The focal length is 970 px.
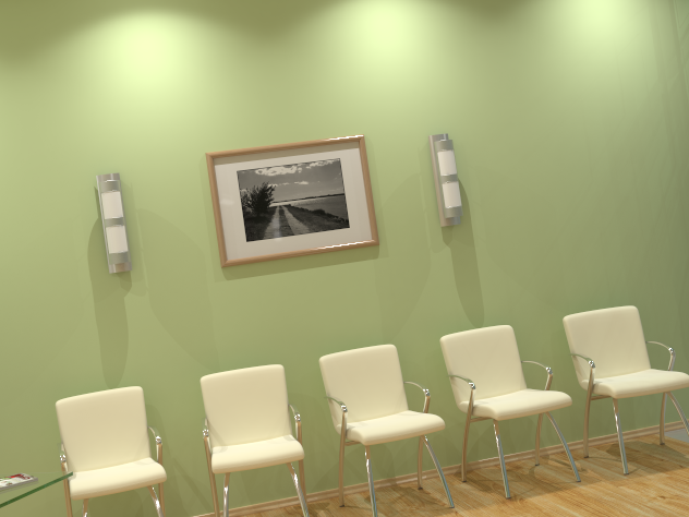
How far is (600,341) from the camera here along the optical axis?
6138 mm

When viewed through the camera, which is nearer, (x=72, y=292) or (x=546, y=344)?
(x=72, y=292)

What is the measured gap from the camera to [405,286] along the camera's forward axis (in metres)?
6.08

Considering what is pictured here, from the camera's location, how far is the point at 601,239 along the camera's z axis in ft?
21.0

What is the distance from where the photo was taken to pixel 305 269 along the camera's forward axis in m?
5.93

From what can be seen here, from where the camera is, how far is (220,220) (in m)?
5.79

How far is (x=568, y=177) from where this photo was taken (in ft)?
20.9

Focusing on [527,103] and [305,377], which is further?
[527,103]

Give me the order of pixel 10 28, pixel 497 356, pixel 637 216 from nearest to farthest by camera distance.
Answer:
pixel 10 28, pixel 497 356, pixel 637 216

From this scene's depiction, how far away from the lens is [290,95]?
19.4 feet

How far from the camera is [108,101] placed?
5.65 meters

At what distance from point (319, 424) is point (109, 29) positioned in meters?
2.69

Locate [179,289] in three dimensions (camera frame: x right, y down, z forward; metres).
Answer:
(-0.99, 0.19, 5.75)

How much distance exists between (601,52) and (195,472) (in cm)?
375

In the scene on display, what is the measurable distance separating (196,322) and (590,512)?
2431 millimetres

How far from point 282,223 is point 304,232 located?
0.15 m

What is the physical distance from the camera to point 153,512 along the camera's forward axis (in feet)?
18.7

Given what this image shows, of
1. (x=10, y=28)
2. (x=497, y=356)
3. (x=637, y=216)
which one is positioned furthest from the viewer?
(x=637, y=216)

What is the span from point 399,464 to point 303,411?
0.70 m

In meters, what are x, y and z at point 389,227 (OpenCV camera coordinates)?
(0.28, -0.20, 6.06)

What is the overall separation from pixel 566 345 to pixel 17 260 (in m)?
3.46

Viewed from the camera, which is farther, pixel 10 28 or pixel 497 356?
pixel 497 356

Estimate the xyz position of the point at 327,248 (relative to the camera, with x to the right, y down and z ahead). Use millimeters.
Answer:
(-105, -64, 5944)
